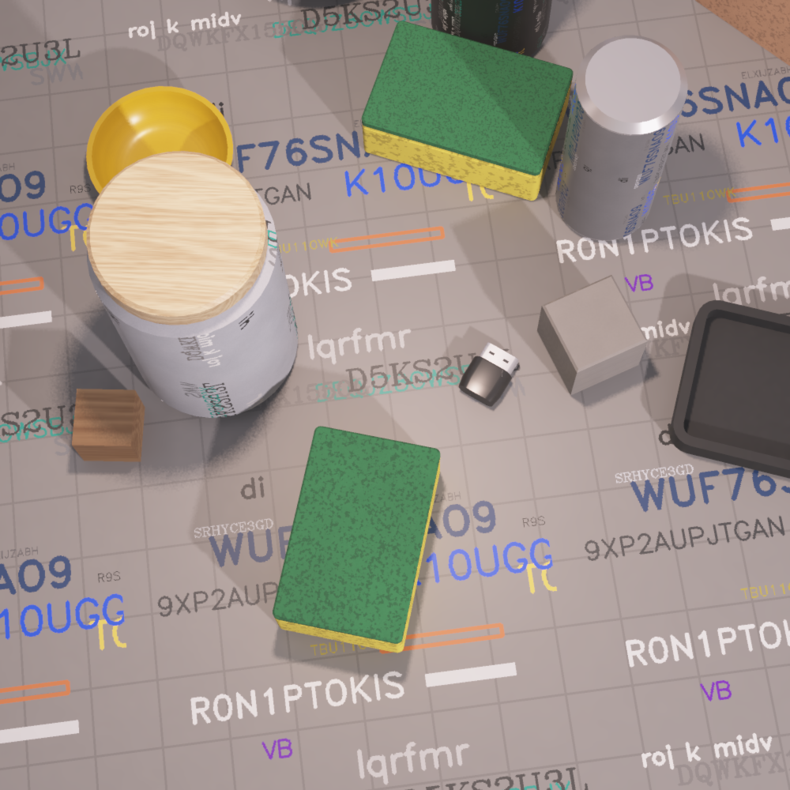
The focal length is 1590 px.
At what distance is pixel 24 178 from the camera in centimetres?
88.9

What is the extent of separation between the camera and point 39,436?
0.84 m

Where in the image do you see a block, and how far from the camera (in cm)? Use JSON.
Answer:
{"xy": [591, 334], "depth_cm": 81.1}

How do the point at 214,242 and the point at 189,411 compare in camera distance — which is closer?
the point at 214,242

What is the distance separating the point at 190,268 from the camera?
70.7 centimetres

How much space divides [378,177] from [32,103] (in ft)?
0.66

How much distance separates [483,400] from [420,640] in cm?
13.0

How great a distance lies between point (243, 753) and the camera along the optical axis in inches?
31.11

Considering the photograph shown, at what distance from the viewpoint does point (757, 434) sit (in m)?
0.83

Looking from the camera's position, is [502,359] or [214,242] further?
[502,359]

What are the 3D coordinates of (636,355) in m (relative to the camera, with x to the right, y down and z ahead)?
(0.126, -0.021, 0.826)

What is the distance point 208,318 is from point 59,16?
0.978ft

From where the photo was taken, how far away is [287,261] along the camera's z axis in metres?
0.87

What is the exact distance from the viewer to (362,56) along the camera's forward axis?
0.91 meters

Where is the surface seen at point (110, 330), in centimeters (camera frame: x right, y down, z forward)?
(-15.4, -3.5, 86.0)

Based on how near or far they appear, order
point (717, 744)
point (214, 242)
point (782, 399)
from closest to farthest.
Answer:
point (214, 242), point (717, 744), point (782, 399)

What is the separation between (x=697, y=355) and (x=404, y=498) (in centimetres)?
17.6

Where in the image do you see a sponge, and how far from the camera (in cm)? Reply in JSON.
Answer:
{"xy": [358, 539], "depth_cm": 78.6}

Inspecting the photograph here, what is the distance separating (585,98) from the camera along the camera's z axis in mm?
750
